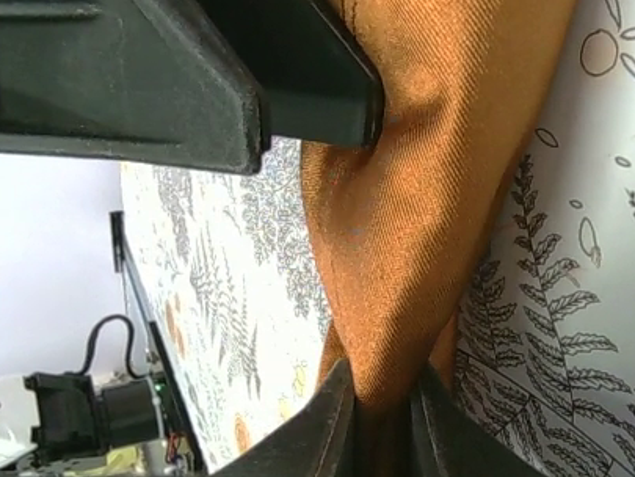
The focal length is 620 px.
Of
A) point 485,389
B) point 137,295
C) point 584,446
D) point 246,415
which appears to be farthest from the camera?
point 137,295

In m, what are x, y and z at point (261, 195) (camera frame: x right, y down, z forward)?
(-0.025, -0.019, 0.289)

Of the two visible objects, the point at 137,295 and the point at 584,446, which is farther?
the point at 137,295

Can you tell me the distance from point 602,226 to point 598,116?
0.020 meters

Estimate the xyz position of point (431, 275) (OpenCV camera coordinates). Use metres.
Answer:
(0.021, 0.007, 0.109)

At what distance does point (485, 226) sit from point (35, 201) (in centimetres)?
76.3

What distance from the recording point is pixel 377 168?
11.1cm

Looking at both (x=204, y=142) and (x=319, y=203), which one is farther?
(x=319, y=203)

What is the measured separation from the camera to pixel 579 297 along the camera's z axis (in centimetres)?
11.6

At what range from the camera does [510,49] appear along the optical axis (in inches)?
3.83

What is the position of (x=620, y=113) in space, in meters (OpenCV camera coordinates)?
(0.053, -0.022, 0.104)

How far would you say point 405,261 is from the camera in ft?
0.355

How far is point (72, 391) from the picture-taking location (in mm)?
576

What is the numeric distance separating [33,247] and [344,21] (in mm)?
785

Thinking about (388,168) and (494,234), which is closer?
(388,168)

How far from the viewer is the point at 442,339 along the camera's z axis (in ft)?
0.447

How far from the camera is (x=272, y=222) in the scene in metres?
0.280

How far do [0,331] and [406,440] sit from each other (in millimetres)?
865

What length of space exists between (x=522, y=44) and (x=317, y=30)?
0.038 metres

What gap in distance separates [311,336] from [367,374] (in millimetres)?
138

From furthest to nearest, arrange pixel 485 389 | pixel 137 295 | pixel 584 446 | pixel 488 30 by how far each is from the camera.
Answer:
pixel 137 295, pixel 485 389, pixel 584 446, pixel 488 30

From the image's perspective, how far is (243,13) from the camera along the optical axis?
0.415 feet

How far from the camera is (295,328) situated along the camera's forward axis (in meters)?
0.267
